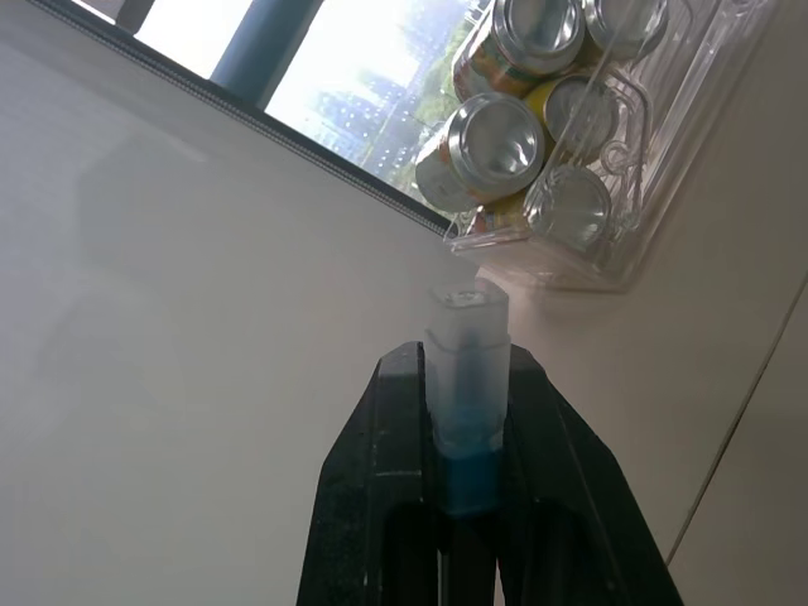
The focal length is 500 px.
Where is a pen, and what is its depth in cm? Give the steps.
Position in the image: (470, 379)
Opposite edges: (426, 397), (506, 397)
Apparent size = 506 − 426 = 80 px
True size ≈ 1.1 cm
Depth = focal length × true size / apparent size = 500 × 1.1 / 80 = 6.9 cm
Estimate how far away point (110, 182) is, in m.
0.512
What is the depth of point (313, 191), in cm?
56.2
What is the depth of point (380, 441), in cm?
6.5
